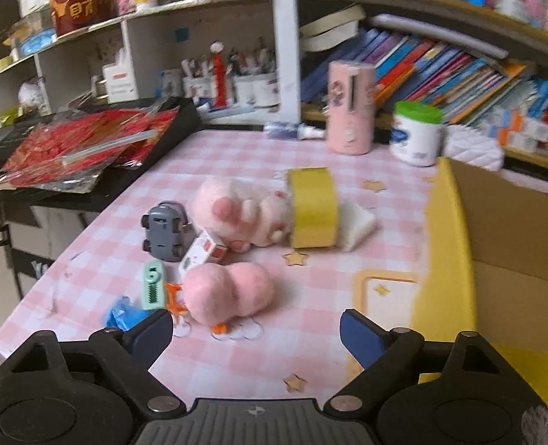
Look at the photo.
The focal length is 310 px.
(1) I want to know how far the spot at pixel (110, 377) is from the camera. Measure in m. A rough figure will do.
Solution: Close to 0.06 metres.
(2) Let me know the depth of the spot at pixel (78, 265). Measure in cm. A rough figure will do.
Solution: I'd say 33 centimetres.
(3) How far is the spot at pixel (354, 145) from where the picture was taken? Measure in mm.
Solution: Looks like 545 millimetres.
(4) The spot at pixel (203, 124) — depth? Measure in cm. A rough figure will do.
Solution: About 73 centimetres from the camera.
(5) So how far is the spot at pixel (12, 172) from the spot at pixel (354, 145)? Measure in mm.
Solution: ~709 millimetres
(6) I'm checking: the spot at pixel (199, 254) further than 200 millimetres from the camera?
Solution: Yes.
